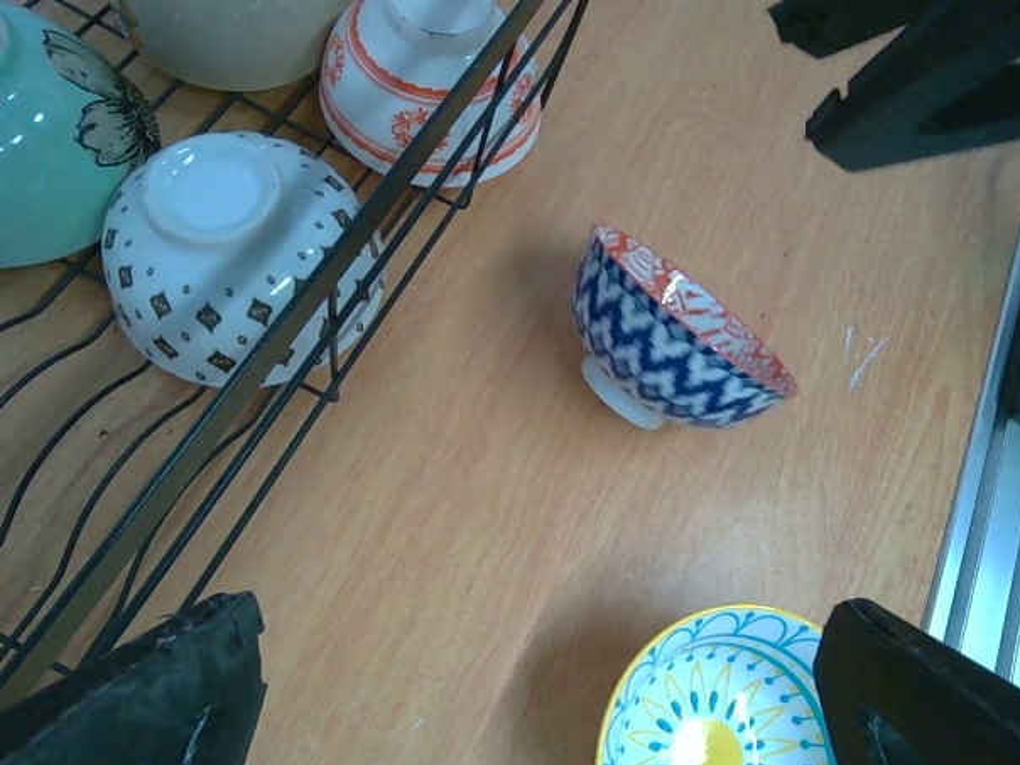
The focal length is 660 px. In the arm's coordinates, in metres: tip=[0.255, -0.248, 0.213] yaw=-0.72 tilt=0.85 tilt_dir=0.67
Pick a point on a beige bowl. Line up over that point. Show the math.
Beige bowl: pixel (211, 43)
Spot straight below the gripper: (444, 652)
Gap right in the picture ≈ -0.130 m
Gap up in the picture ≈ 0.261 m
Picture right, in the arm's axes = (cos(yaw), sin(yaw)) = (cos(-0.72), sin(-0.72)) = (0.752, -0.659)
Picture up, in the arm's axes = (-sin(yaw), cos(yaw)) = (0.659, 0.752)
Move = gap right · picture right + gap up · picture up = -0.130 · (0.752, -0.659) + 0.261 · (0.659, 0.752) = (0.074, 0.282) m
New position = tip + move = (0.255, -0.248) + (0.074, 0.282) = (0.329, 0.034) m
Length of the move = √(0.074² + 0.282²) = 0.292 m
Lined up to begin with (within 0.02 m)? 0.292 ≥ 0.02, so no
